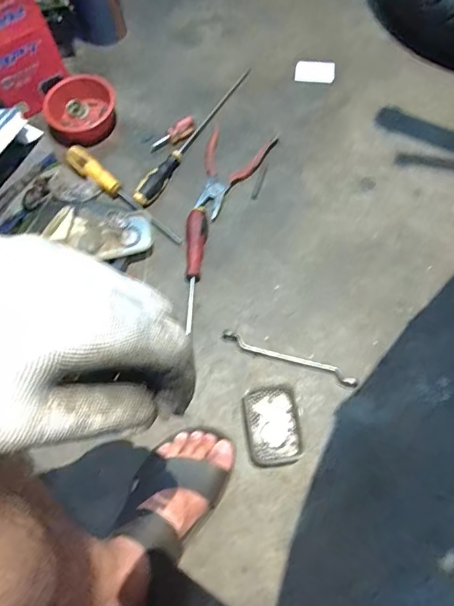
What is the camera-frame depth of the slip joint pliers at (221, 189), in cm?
74.8
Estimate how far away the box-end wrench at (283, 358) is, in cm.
62.5
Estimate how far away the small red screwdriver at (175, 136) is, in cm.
75.9
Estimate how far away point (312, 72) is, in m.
0.82
